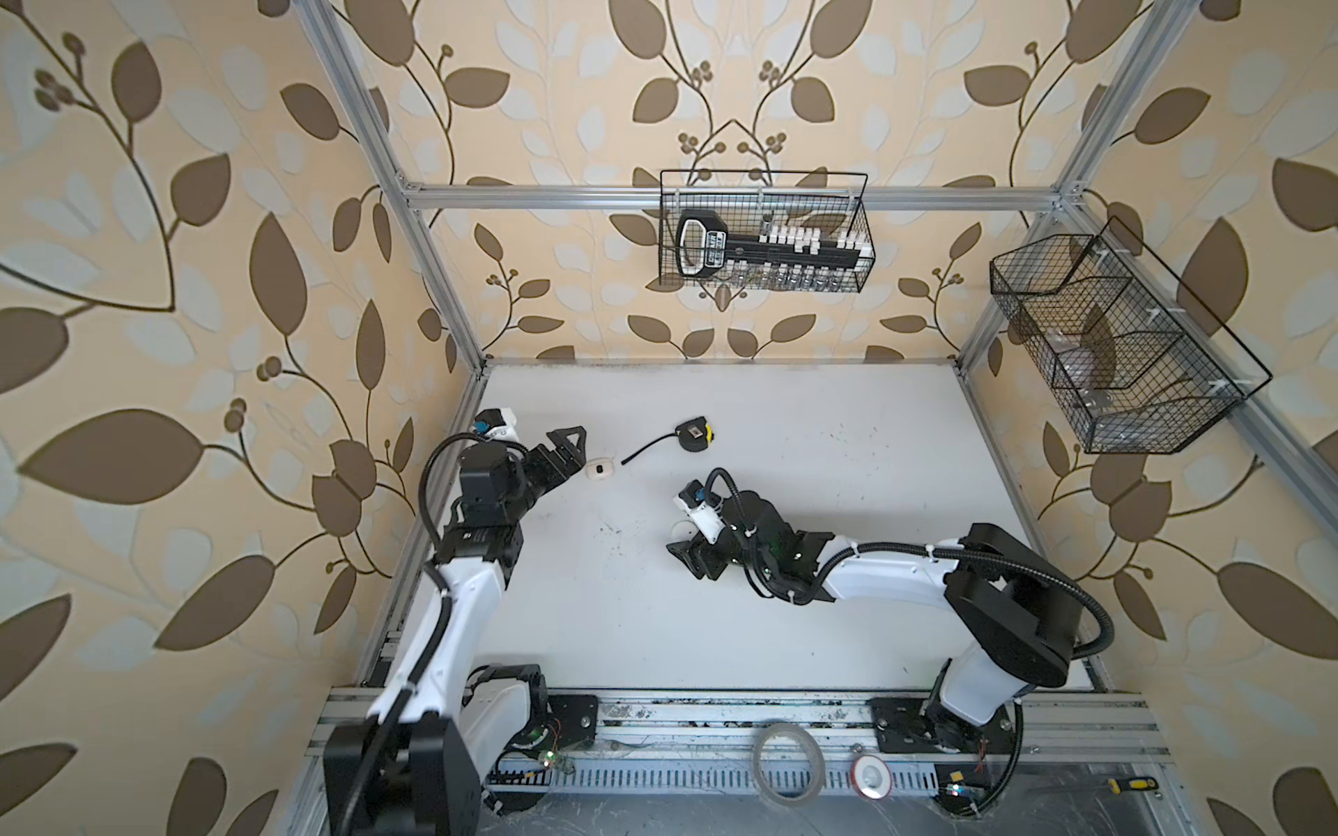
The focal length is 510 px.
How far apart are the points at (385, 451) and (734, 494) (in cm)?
66.5
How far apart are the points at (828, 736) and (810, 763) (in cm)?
4.6
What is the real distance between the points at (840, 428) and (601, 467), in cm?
51.3
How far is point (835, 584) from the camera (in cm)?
61.2
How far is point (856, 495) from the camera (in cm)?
100.6
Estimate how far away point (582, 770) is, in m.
0.718
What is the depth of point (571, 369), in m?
1.216
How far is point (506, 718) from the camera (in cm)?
58.9
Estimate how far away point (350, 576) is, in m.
0.828
